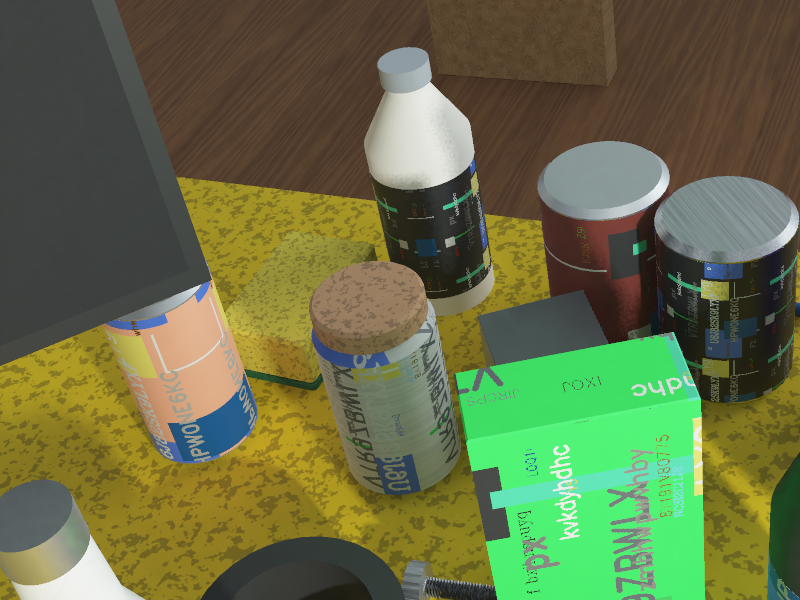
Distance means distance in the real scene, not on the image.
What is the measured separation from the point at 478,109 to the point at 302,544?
1.79 meters

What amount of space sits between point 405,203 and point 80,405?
248 mm

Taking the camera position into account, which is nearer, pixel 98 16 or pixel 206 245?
pixel 98 16

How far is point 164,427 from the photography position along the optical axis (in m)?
0.70

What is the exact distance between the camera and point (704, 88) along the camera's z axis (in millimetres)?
2239

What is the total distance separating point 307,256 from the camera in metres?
0.80

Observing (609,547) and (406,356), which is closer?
(609,547)

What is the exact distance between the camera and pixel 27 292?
570mm

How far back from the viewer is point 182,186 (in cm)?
96.2

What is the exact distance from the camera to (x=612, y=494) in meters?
0.47

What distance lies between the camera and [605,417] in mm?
448

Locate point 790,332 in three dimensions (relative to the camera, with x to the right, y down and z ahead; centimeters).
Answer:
(21.4, 1.8, 67.2)

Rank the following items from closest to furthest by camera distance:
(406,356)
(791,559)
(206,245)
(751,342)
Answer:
(791,559) < (406,356) < (751,342) < (206,245)

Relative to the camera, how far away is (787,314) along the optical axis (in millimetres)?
658

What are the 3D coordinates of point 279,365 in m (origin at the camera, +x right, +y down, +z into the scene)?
(-0.074, 0.040, 0.753)

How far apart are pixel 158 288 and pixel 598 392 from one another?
0.24m

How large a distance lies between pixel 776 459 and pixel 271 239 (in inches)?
15.62
